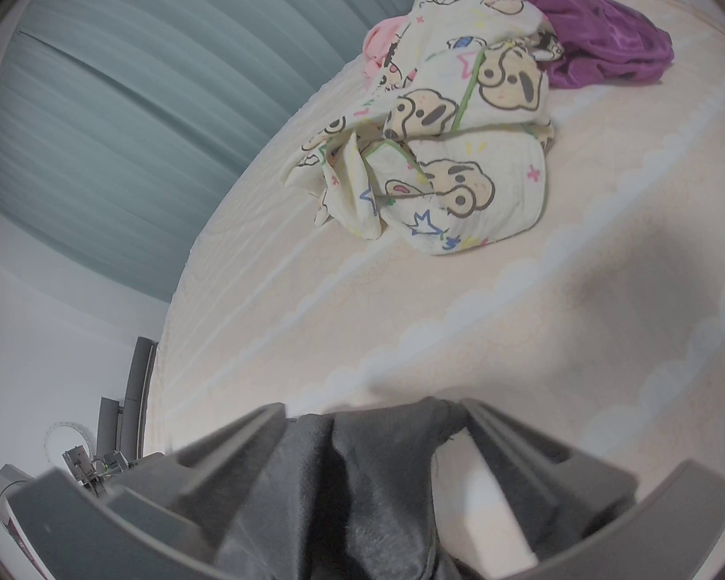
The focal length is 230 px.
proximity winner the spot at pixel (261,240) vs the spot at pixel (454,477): the spot at pixel (454,477)
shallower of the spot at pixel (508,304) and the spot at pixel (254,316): the spot at pixel (508,304)
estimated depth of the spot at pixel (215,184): 1.252 metres
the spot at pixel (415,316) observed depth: 0.124 metres
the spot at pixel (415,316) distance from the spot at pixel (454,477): 0.082 metres
